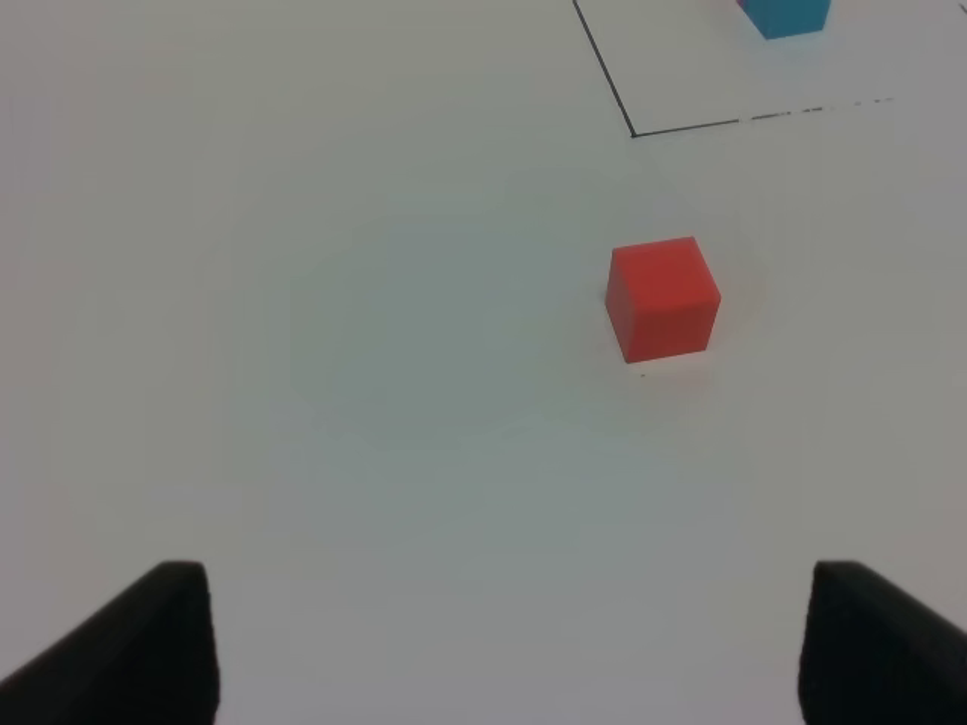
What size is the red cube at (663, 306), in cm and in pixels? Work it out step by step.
Physical span ≈ 5.6 cm
Edges: (653, 241), (672, 356)
Span in pixels = √((672 − 653)² + (356 − 241)²) = 117 px
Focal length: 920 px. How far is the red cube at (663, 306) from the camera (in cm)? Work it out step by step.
Distance from the camera = focal length × physical span ÷ span in pixels = 920 × 5.6 ÷ 117 = 44.0 cm
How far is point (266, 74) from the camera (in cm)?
63.9
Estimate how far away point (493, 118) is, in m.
0.59
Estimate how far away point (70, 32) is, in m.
0.69
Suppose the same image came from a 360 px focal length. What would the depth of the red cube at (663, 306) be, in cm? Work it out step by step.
Distance from the camera = focal length × physical span ÷ span in pixels = 360 × 5.6 ÷ 117 = 17.2 cm
